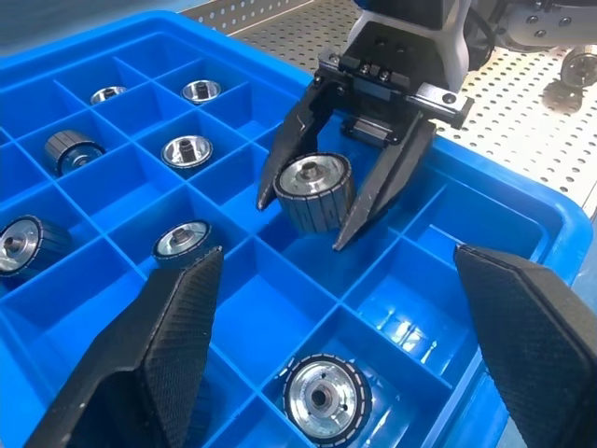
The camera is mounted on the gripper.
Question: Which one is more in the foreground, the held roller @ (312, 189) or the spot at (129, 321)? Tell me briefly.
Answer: The spot at (129, 321) sits closer.

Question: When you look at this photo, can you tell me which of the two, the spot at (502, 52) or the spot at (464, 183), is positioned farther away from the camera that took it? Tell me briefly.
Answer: The spot at (502, 52) sits farther back.

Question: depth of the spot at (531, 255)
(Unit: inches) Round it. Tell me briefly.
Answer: It's about 8 in away.

